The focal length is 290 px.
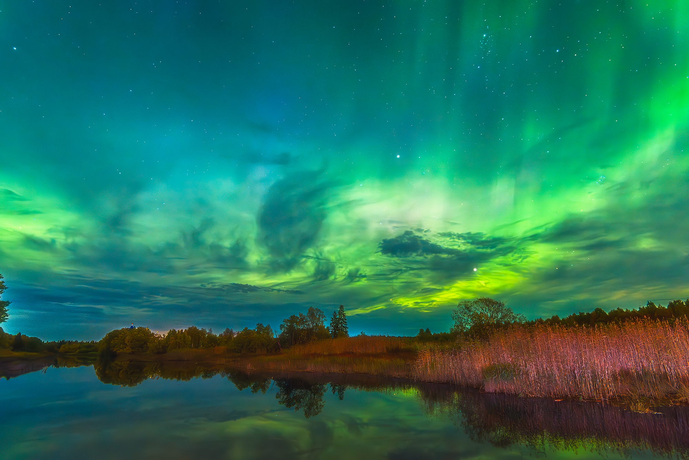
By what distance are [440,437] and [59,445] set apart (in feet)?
39.6

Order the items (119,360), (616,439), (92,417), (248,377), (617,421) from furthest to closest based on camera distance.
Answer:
(119,360), (248,377), (92,417), (617,421), (616,439)

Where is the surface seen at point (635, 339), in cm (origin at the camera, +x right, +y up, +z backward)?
(1366, -515, -1382)

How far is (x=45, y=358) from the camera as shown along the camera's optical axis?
5300 centimetres

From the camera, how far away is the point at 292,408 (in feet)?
46.0

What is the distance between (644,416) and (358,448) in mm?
9827

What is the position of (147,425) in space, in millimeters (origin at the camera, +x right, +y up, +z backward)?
(-7663, -7603, -11492)

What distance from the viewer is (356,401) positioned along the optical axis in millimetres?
15375

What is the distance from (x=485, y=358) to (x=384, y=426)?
10718 millimetres

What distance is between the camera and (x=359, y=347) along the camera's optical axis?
34.6 metres

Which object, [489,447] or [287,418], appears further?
[287,418]

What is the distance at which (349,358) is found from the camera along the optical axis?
3003cm

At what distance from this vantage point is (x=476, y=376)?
1802cm

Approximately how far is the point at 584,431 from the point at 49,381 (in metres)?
38.5

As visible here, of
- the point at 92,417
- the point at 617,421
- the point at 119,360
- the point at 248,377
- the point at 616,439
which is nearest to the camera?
the point at 616,439

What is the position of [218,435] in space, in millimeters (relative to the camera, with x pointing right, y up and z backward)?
(-4284, -6966, -10000)

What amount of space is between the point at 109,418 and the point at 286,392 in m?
8.94

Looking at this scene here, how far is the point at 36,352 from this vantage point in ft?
172

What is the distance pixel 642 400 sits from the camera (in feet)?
38.8

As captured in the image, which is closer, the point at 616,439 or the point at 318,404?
the point at 616,439

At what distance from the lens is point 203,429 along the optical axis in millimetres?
10719

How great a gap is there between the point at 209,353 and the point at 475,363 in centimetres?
5510
